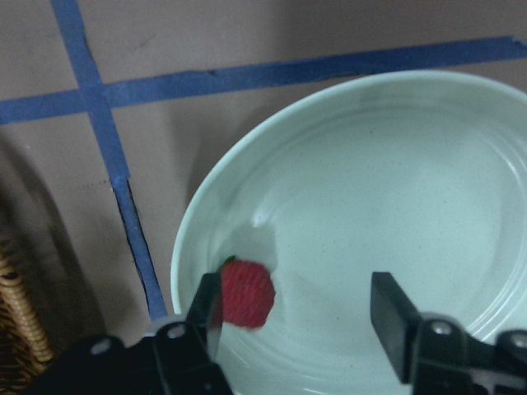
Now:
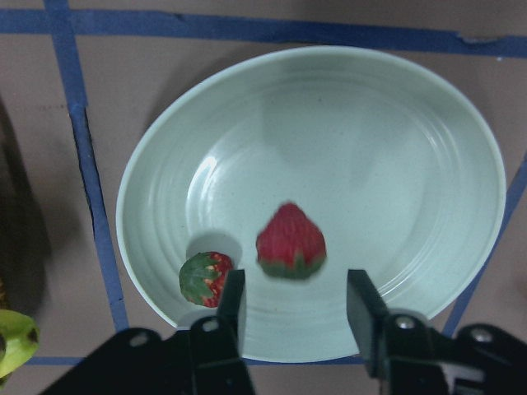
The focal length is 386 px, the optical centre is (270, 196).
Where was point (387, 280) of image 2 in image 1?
[474, 317]
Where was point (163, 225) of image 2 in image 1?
hidden
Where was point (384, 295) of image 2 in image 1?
[473, 332]
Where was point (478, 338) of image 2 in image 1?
on the gripper
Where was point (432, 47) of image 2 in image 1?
[486, 56]
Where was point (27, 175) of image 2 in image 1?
[76, 256]
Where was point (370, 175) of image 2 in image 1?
[437, 204]
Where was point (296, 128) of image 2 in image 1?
[349, 166]
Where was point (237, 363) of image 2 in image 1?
on the gripper
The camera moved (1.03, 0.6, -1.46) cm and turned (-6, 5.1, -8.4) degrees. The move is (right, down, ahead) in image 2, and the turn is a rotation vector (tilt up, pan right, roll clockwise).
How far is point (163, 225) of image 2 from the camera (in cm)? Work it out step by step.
Match in image 1: hidden, so can't triangulate
Estimated depth ≈ 20.7 cm
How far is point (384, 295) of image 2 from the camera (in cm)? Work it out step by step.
Match in image 1: (473, 332)
Lens distortion: small
Corrected for the turn = (473, 332) rotated by (6, -5.1, 8.4) degrees = (408, 307)
Parallax in x = 408 - 384 = 24 px
Pixels from centre = 408 - 270 = 138 px
Depth = (focal length × move right - pixels from centre × move ahead) / parallax = (386 × 1.03 - 138 × (-1.46)) / 24 = (397.58 - (-201.48)) / 24 = 599.06 / 24 = 25.0 cm
